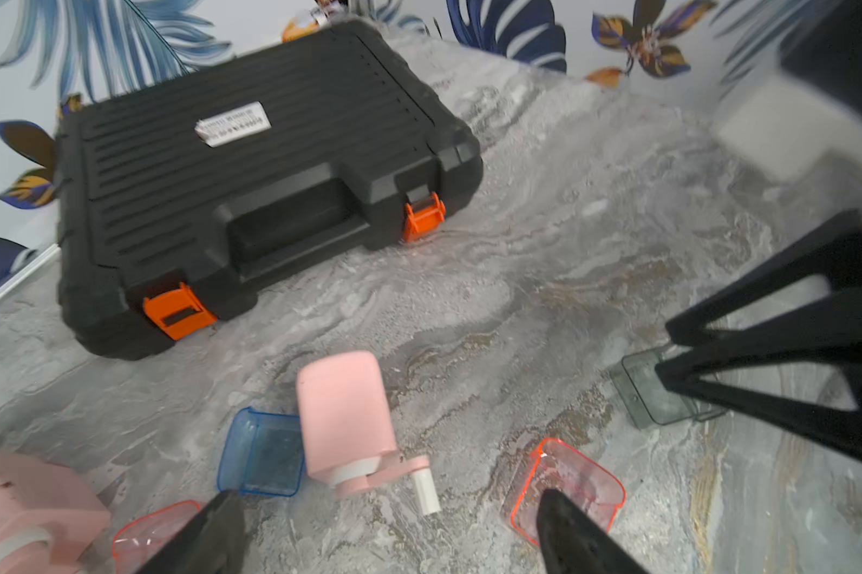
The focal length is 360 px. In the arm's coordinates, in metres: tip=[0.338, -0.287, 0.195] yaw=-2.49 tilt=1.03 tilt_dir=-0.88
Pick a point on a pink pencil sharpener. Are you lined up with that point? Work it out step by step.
Pink pencil sharpener: pixel (343, 415)
Going straight down, the gripper lands at: (409, 534)
Error right in the image: about -0.035 m
Error up in the image: about 0.054 m
Image right, in the arm's axes = (cos(yaw), sin(yaw)) = (cos(-2.49), sin(-2.49)) = (-0.795, -0.606)
Image up, in the arm's axes = (-sin(yaw), cos(yaw)) = (0.606, -0.795)
Move = error right * image right + error up * image up = -0.035 * (-0.795, -0.606) + 0.054 * (0.606, -0.795) = (0.061, -0.022) m
New position = tip + move = (0.338, -0.287) + (0.061, -0.022) = (0.399, -0.309) m
Distance to move = sqrt(0.061^2 + (-0.022)^2) = 0.065 m
Lined up (within 0.02 m)? 0.065 >= 0.02, so no
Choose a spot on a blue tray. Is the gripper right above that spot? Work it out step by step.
Blue tray: pixel (264, 455)
Going straight down, the gripper lands at: (409, 534)
Error right in the image: about -0.109 m
Error up in the image: about 0.049 m
Image right, in the arm's axes = (cos(yaw), sin(yaw)) = (cos(-2.49), sin(-2.49)) = (-0.795, -0.606)
Image up, in the arm's axes = (-sin(yaw), cos(yaw)) = (0.606, -0.795)
Move = error right * image right + error up * image up = -0.109 * (-0.795, -0.606) + 0.049 * (0.606, -0.795) = (0.116, 0.027) m
New position = tip + move = (0.338, -0.287) + (0.116, 0.027) = (0.454, -0.260) m
Distance to move = sqrt(0.116^2 + 0.027^2) = 0.119 m
Lined up (within 0.02 m)? 0.119 >= 0.02, so no
